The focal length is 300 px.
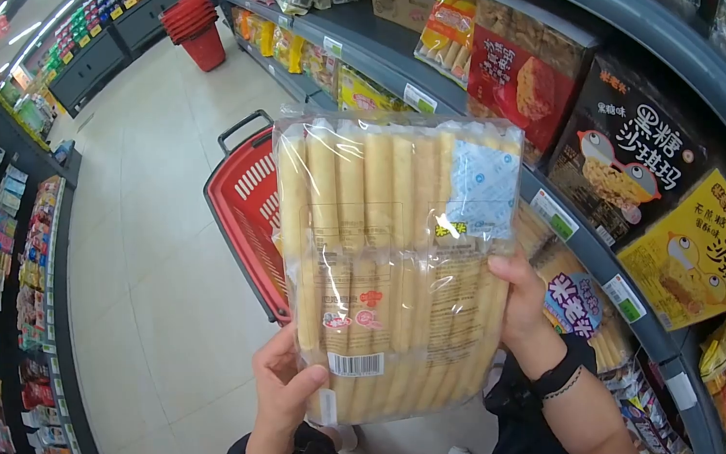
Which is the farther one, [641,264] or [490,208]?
[641,264]

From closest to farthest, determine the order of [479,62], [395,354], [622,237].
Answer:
[395,354]
[622,237]
[479,62]

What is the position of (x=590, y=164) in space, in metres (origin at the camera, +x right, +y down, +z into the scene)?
(0.266, -0.075, 0.270)

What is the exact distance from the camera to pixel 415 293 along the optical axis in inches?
8.85

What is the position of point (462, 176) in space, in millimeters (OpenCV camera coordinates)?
(69, -35, 197)

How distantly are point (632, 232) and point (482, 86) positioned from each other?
0.279m

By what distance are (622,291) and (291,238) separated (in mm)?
428

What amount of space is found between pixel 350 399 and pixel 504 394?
6.06 inches

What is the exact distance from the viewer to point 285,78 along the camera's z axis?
41.38 inches

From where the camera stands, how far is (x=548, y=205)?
0.365 metres

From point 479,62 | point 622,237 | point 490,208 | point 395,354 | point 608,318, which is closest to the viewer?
point 490,208

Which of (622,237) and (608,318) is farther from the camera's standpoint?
(608,318)

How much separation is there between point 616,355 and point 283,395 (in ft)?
1.808

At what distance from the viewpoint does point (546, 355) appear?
22.9cm

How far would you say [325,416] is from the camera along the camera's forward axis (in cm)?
23.7

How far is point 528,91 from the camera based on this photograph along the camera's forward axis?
0.297 meters

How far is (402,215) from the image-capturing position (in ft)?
0.686

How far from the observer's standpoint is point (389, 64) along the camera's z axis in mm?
519

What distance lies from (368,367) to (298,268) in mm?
94

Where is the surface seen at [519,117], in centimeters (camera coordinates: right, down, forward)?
(20.4, -14.5, 33.4)

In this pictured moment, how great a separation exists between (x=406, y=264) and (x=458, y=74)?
0.403 meters

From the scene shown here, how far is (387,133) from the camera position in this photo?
7.64 inches

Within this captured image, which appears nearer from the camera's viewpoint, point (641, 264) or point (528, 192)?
point (641, 264)
